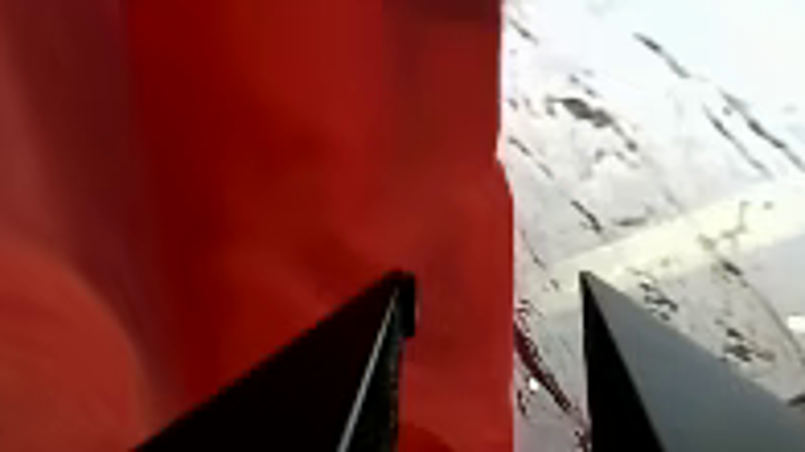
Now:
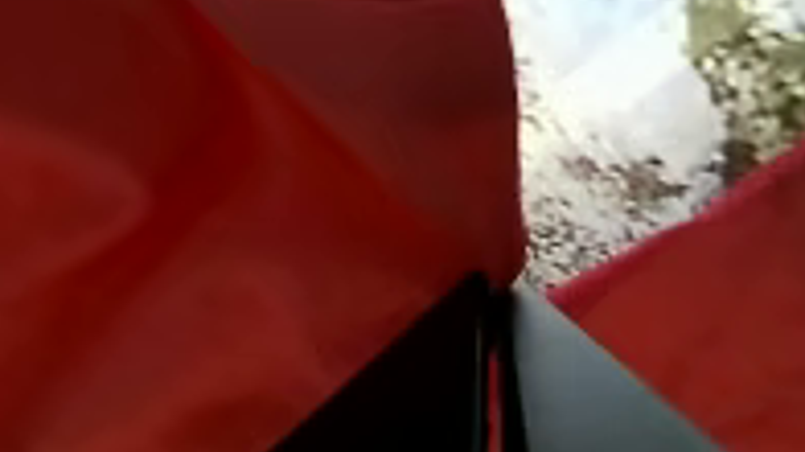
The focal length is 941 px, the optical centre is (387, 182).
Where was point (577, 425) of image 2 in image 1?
on the gripper
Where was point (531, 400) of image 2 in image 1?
on the gripper
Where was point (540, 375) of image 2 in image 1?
on the gripper
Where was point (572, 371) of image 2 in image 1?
on the gripper
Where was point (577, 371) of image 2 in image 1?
on the gripper
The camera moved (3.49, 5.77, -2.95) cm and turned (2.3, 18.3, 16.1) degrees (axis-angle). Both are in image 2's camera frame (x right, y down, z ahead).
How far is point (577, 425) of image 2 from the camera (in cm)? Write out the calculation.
Same point in image 1: it moves with the camera, so can't triangulate
Estimated depth ≈ 10.9 cm
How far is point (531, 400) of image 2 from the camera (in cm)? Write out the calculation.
Same point in image 1: it moves with the camera, so can't triangulate
Estimated depth ≈ 12.0 cm
